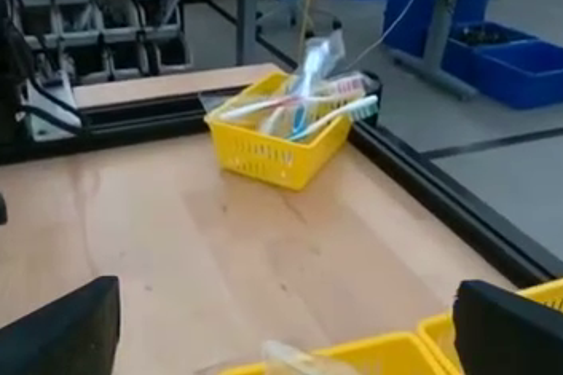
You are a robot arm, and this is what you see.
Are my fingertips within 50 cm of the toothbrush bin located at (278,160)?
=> yep
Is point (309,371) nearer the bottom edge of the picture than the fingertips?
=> yep
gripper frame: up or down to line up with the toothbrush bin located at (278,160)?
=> down
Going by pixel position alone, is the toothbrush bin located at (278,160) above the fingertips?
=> yep
